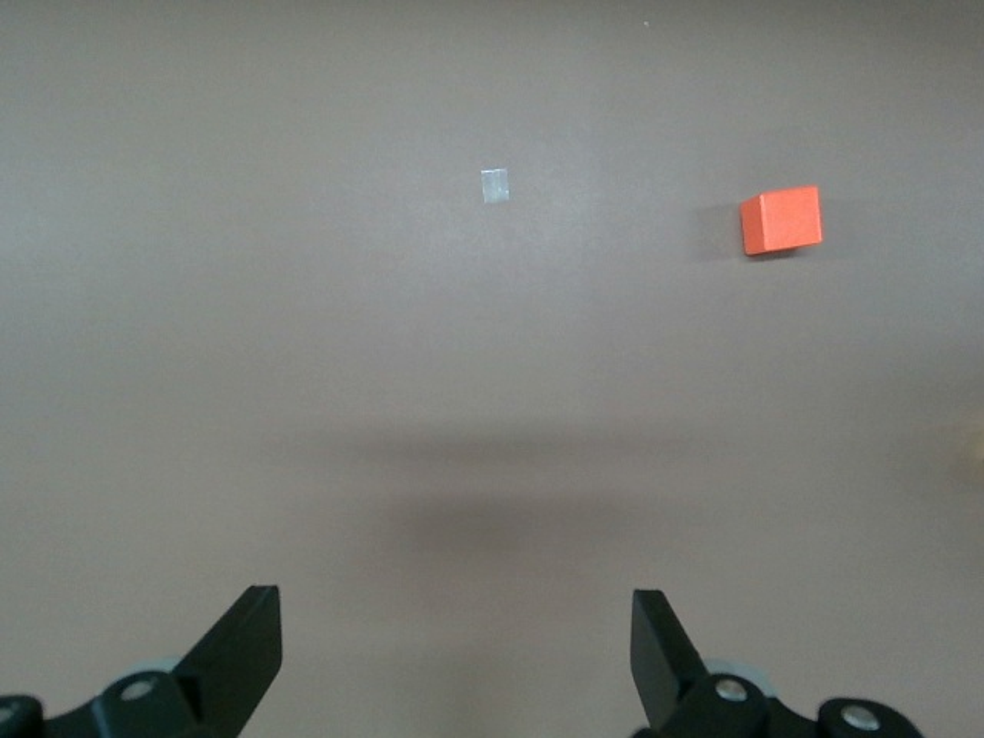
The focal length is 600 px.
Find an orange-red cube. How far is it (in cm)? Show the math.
Position in the image: (780, 219)
Endpoints: (777, 192), (785, 248)
Apparent size = √((785 − 777)² + (248 − 192)²) = 57 px
Physical size ≈ 4.9 cm
Depth = focal length × physical size ÷ apparent size = 600 × 4.9 ÷ 57 = 51.6 cm
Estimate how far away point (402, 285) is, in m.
0.570
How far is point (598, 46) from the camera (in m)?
0.539
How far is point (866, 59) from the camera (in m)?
0.532
